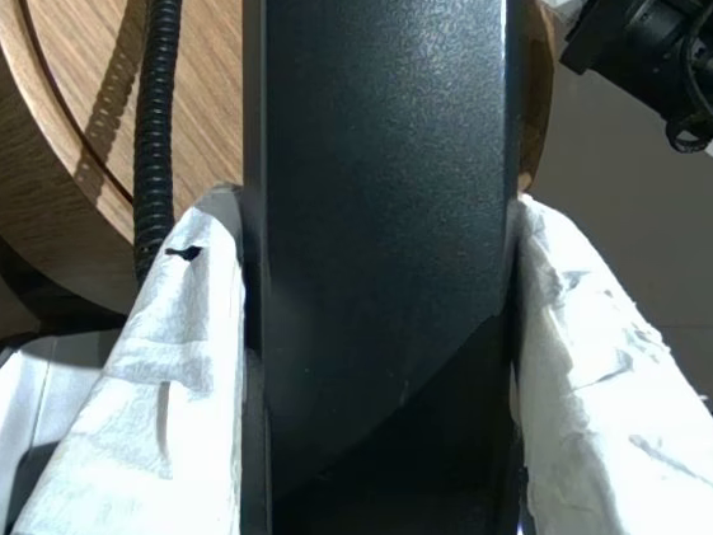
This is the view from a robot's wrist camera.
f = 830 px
Prompt: Of the handset at (x=383, y=172) and the surface at (x=121, y=71), which is a longer way from the camera?
[1] the handset at (x=383, y=172) [2] the surface at (x=121, y=71)
Response: 2

Prompt: Quick one: depth of the surface at (x=403, y=282)?
[1] 0.09 m [2] 0.04 m [3] 0.02 m [4] 0.20 m
Response: 1

Prompt: Please estimate how far the handset at (x=383, y=172) lies from the surface at (x=486, y=342). A rough figure will do.
Response: 0.02 m

Prompt: closer one? the surface at (x=285, y=74) / the surface at (x=123, y=146)
[1] the surface at (x=123, y=146) [2] the surface at (x=285, y=74)
Response: 2

Prompt: What's the extra depth of the surface at (x=653, y=141) beyond the surface at (x=486, y=342)?
[1] 0.70 m [2] 1.52 m [3] 0.48 m [4] 1.03 m
Response: 4

Prompt: Quick one: depth of the surface at (x=318, y=268)?
[1] 0.09 m [2] 0.15 m [3] 0.37 m [4] 0.23 m
Response: 1

Prompt: Checking: how far is the surface at (x=318, y=268) from the surface at (x=403, y=282)? A rough figure will do.
Response: 0.01 m

Prompt: Between the surface at (x=121, y=71) and the surface at (x=653, y=141), how far is it?
[1] 1.77 m [2] 0.89 m
Response: 2

